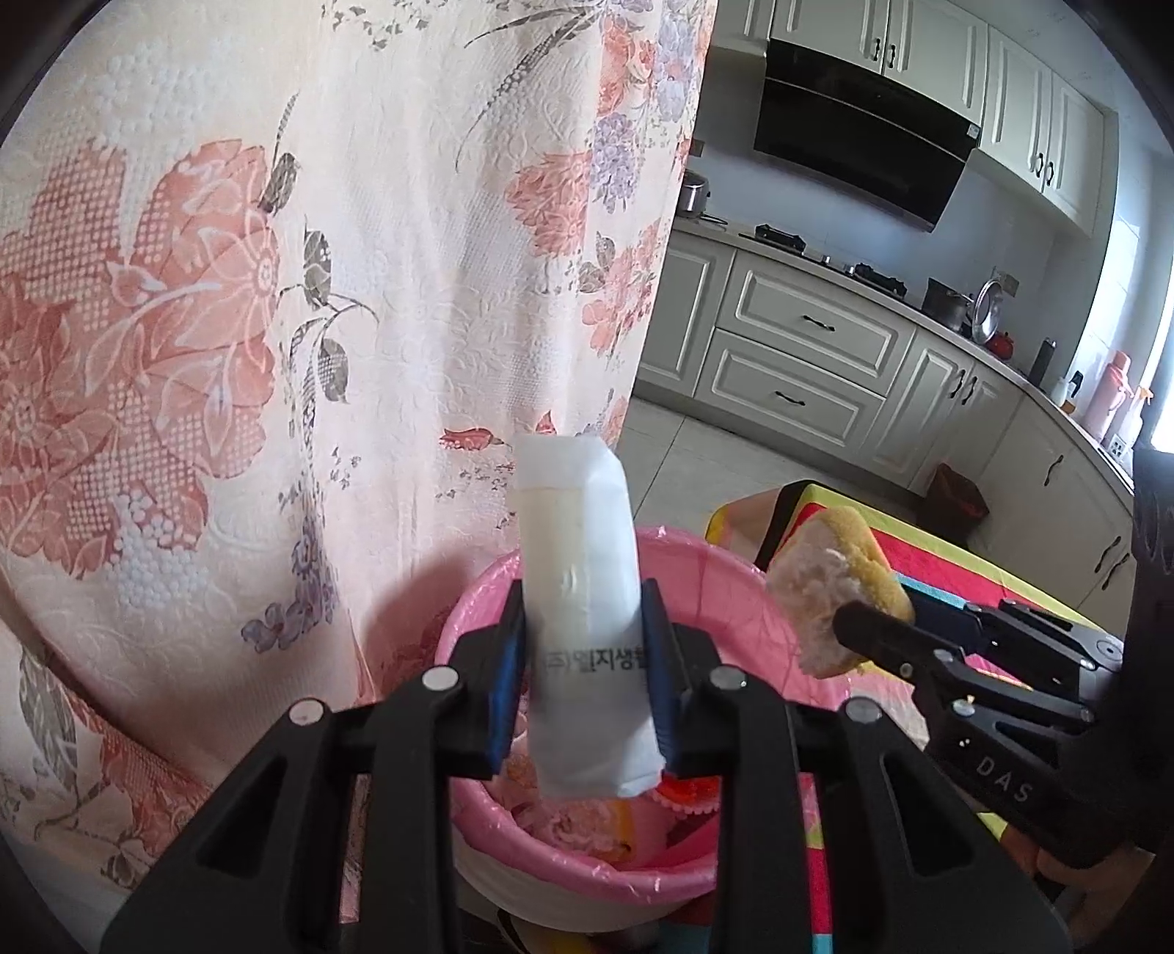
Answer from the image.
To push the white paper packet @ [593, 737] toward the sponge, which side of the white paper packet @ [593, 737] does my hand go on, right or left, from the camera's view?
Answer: Left.
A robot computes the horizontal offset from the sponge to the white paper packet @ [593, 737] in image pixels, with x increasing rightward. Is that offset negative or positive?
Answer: Negative.
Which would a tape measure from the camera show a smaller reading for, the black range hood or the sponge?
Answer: The sponge.
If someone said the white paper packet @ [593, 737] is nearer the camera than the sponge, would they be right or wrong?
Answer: Right.
